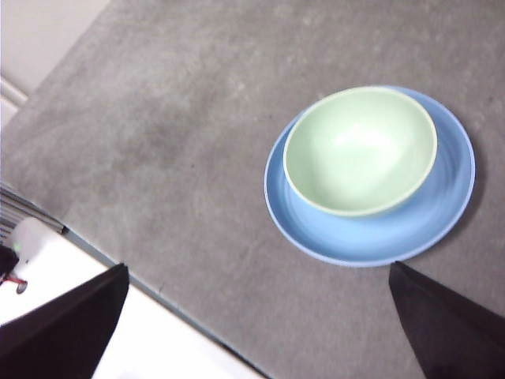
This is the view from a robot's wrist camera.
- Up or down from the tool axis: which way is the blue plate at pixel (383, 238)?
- Down
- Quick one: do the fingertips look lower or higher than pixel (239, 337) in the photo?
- Higher
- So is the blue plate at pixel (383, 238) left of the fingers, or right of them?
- Right
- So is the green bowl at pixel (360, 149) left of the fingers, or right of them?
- Right
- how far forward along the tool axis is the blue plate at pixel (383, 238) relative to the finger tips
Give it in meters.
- 0.191 meters
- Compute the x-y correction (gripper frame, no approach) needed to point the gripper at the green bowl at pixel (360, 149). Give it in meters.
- Right 0.112 meters / down 0.030 meters
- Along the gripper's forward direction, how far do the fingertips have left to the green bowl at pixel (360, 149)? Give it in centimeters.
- 27.8 centimeters
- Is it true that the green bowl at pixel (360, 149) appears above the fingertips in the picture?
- Yes
